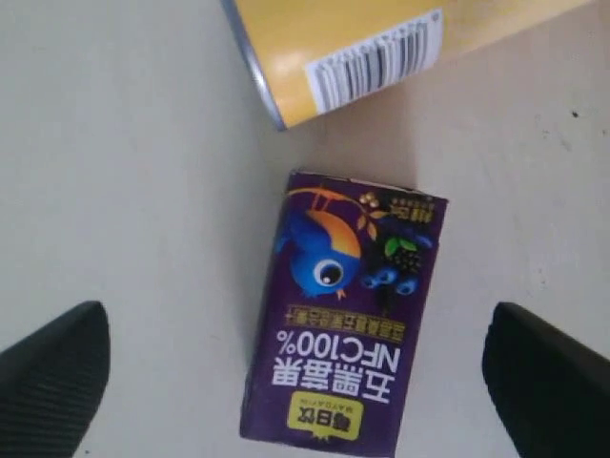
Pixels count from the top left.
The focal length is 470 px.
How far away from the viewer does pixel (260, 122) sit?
about 171 mm
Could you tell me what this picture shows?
A dark purple box with a cartoon bird and berries on it lies on a pale surface near a yellow cylindrical container with a barcode, with two dark gripper fingers at the sides.
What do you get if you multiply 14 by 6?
Eighty-four
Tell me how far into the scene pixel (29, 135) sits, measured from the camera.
about 171 mm
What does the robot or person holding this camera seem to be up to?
The gripper seems to be positioned over a small box, perhaps getting ready to pick it up.
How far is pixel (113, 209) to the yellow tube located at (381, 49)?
about 113 mm
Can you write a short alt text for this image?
A purple box printed with a blue and orange bird lies between two dark gripper fingers, below a yellow container.
